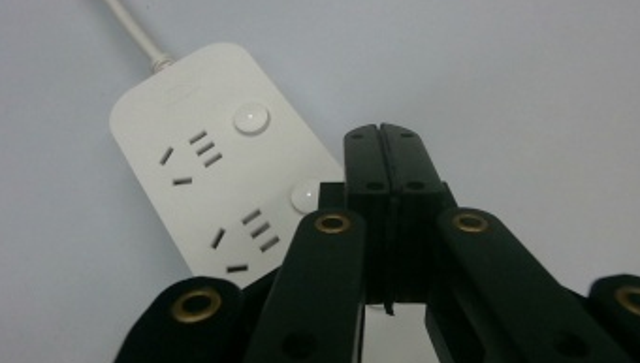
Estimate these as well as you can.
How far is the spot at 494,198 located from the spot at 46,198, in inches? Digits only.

8.4

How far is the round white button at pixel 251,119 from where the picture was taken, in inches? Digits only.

6.8

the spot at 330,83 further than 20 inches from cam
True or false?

False.

